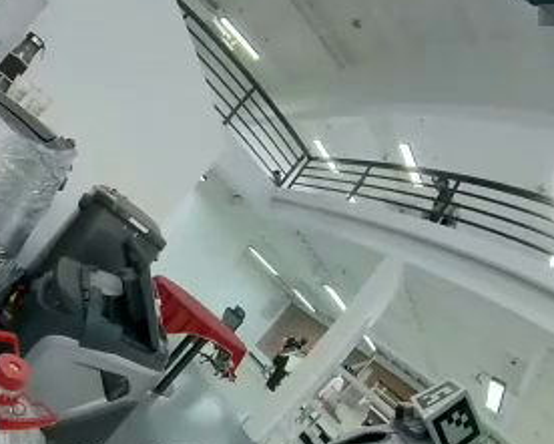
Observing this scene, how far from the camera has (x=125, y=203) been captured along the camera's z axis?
160.3 centimetres

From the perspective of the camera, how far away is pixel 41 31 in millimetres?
1631

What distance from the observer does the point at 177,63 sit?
2365 mm

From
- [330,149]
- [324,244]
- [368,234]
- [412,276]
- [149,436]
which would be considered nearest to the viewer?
[149,436]

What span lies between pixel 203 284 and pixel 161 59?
4.408 m

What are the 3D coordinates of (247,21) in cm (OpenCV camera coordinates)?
(-36.0, -435.5, 646.2)

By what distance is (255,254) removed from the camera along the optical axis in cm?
655.1

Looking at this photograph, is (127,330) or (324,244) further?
(324,244)

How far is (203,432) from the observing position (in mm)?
2041

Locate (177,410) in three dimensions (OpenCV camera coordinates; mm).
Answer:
(-718, 1497, 2033)

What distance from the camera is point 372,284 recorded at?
321.1cm

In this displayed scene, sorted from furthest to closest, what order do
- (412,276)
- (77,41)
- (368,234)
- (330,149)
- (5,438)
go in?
1. (330,149)
2. (368,234)
3. (412,276)
4. (77,41)
5. (5,438)

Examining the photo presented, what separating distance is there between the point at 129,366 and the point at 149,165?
5.997ft

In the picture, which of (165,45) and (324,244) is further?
(324,244)

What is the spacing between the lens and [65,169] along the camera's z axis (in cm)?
84.6

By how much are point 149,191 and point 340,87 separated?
5163 mm

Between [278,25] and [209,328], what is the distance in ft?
21.045

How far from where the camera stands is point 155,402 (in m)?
1.889

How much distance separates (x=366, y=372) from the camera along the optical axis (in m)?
3.209

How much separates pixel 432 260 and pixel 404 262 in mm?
276

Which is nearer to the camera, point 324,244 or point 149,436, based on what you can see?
point 149,436

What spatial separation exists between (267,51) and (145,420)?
7.526 meters

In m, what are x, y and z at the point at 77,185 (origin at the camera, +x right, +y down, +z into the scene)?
(-1.421, -0.337, 1.960)
